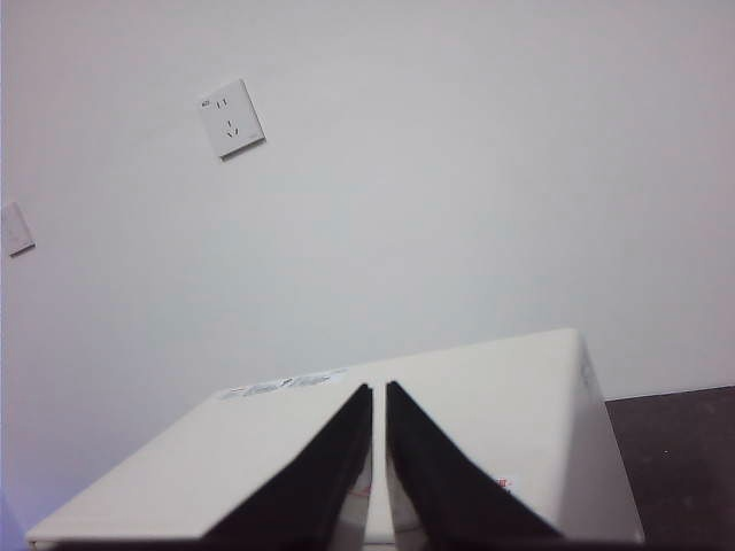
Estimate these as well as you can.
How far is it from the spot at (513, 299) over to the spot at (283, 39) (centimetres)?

Straight line: 45.1 centimetres.

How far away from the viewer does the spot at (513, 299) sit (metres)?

Looks like 0.664 metres.

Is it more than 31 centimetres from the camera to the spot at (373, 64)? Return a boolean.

true

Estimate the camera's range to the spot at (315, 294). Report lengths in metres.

It's about 0.757 metres away.

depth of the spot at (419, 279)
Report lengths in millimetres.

Estimated at 701 millimetres.

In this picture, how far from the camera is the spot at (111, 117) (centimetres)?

About 79.1 centimetres.

